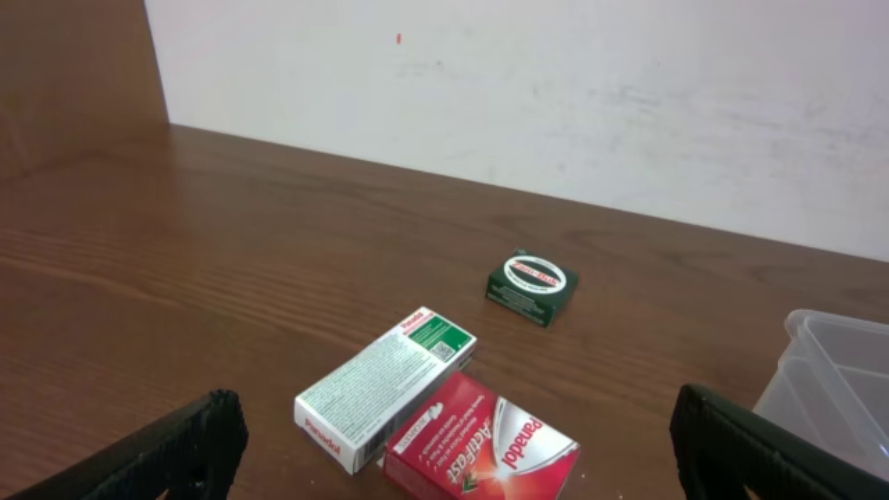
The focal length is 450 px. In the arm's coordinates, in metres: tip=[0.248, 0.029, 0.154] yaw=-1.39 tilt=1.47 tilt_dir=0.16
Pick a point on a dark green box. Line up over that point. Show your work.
Dark green box: at (532, 285)
Spot straight below the gripper: below the image
Error right in the image ≈ 0.094 m
Error up in the image ≈ 0.250 m
Image right, in the arm's axes = (cos(yaw), sin(yaw)) = (cos(-1.39), sin(-1.39)) = (0.180, -0.984)
Image up, in the arm's axes = (-sin(yaw), cos(yaw)) = (0.984, 0.180)
Move = error right × image right + error up × image up = 0.094 × (0.180, -0.984) + 0.250 × (0.984, 0.180) = (0.263, -0.047) m
Target = tip + move = (0.248, 0.029) + (0.263, -0.047) = (0.511, -0.018) m
Distance to move = √(0.263² + (-0.047)²) = 0.267 m
Lined up before the move (within 0.02 m)? 0.267 ≥ 0.02, so no
